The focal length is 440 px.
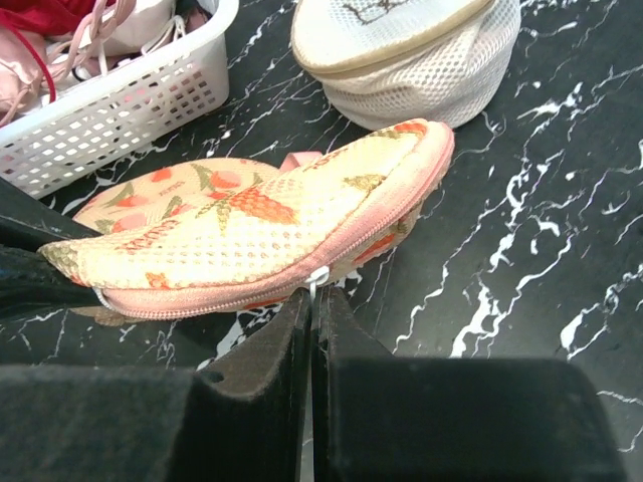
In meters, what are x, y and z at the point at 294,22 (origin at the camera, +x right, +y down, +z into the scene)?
(-0.021, -0.174, 0.347)

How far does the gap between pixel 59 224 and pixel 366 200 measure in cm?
9.6

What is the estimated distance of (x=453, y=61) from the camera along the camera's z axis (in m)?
0.276

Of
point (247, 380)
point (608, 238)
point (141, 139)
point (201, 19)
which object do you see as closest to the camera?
point (247, 380)

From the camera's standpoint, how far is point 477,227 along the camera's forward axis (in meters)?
0.325

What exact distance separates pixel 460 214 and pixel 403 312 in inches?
3.50

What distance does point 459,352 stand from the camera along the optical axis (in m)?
0.294

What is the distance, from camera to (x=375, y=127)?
13.98 inches

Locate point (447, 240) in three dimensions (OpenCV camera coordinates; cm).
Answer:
(9.5, 0.0, 32.4)

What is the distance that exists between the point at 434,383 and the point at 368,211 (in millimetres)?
98

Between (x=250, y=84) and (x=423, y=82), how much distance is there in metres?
0.188

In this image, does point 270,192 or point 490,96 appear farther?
point 490,96

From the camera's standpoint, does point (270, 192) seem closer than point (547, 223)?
Yes

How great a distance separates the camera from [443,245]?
1.062 ft

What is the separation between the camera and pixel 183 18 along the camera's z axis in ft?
1.210

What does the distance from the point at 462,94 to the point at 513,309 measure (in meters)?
0.156

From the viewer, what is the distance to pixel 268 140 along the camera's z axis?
382 millimetres

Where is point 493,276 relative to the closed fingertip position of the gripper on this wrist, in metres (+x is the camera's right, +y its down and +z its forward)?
(0.127, 0.007, 0.160)

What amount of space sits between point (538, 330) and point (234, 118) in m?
0.302

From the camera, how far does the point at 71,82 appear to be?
13.98 inches

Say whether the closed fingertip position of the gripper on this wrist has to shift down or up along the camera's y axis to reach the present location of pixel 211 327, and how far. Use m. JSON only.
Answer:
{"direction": "down", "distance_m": 0.046}

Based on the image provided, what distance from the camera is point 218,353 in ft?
1.050

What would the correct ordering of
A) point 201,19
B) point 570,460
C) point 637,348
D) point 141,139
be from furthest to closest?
point 141,139
point 201,19
point 637,348
point 570,460

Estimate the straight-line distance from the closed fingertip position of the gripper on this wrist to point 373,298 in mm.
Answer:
174

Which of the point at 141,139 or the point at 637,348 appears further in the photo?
the point at 141,139

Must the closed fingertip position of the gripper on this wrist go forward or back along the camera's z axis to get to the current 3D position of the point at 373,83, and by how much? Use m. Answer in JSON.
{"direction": "forward", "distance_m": 0.147}

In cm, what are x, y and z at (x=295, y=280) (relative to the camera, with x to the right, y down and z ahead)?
(-0.8, 1.2, 13.1)
